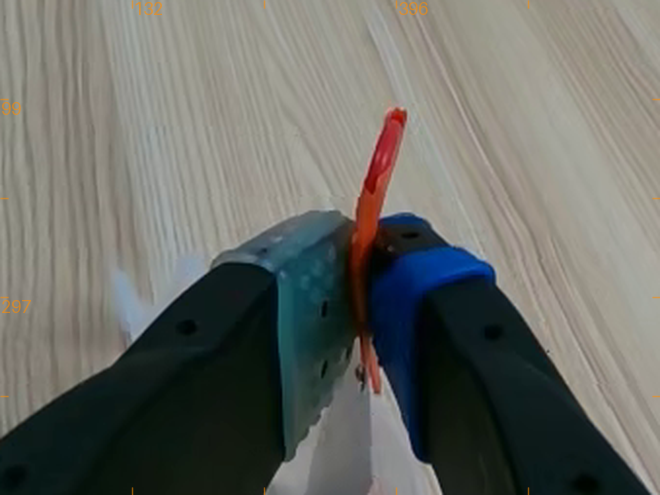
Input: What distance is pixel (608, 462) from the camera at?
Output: 0.07 m
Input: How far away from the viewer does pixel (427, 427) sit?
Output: 0.11 m
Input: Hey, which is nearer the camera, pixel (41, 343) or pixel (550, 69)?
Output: pixel (41, 343)
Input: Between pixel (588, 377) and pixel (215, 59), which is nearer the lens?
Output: pixel (588, 377)
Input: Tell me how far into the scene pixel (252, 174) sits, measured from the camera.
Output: 0.35 m
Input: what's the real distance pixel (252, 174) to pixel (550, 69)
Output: 0.20 m
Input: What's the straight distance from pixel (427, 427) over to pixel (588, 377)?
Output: 0.24 m
